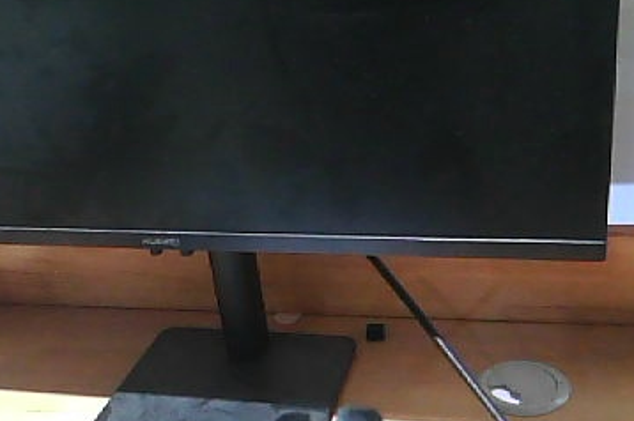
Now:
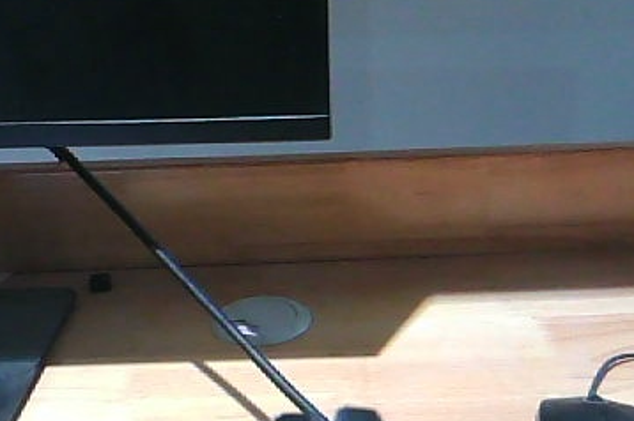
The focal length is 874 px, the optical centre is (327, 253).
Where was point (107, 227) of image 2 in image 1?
[383, 282]
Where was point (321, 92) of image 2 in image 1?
[599, 221]
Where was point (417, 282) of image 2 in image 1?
out of view
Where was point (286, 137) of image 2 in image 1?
[562, 258]
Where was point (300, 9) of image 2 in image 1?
[584, 151]
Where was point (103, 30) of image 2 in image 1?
[405, 165]
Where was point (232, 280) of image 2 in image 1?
[495, 339]
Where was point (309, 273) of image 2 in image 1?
[569, 337]
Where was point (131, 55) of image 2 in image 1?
[428, 186]
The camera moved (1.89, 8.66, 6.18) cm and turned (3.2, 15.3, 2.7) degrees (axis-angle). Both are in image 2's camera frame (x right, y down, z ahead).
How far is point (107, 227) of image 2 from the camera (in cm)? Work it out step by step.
Same point in image 1: (383, 282)
Lens distortion: small
Corrected for the turn = (383, 282) rotated by (-3.2, -15.3, -2.7) degrees = (149, 335)
Shift in y = 335 - 227 = 108 px
Pixels from centre = 335 - 253 = 82 px
Depth = (focal length · move down - pixels from centre · move ahead) / shift = (874 · 8.66 - 82 · 6.18) / 108 = (7568.84 - 506.76) / 108 = 7062.08 / 108 = 65.4 cm
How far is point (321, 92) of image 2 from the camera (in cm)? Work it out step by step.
Same point in image 1: (599, 221)
Lens distortion: small
Corrected for the turn = (599, 221) rotated by (-3.2, -15.3, -2.7) degrees = (357, 264)
Shift in y = 264 - 92 = 172 px
Pixels from centre = 264 - 253 = 11 px
Depth = (focal length · move down - pixels from centre · move ahead) / shift = (874 · 8.66 - 11 · 6.18) / 172 = (7568.84 - 67.98) / 172 = 7500.86 / 172 = 43.6 cm
